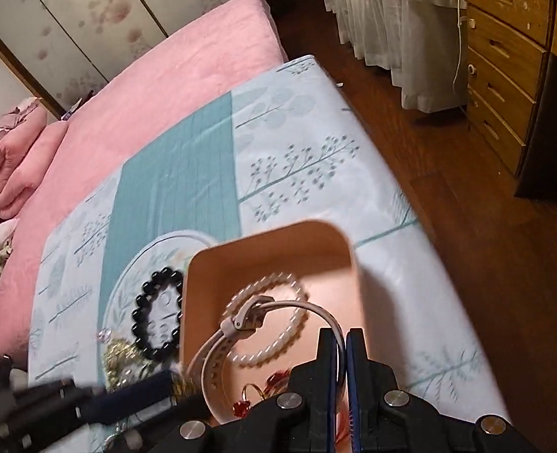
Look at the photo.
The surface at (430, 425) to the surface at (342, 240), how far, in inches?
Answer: Just about 5.9 in.
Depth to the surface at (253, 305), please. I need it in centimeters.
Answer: 12.7 cm from the camera.
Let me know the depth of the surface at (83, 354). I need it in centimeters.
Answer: The surface at (83, 354) sits about 32.8 cm away.
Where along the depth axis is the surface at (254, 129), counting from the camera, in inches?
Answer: Depth: 14.8 in.
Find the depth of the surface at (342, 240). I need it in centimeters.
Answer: The depth is 20.1 cm.
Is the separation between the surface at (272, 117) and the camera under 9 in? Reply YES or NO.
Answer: NO
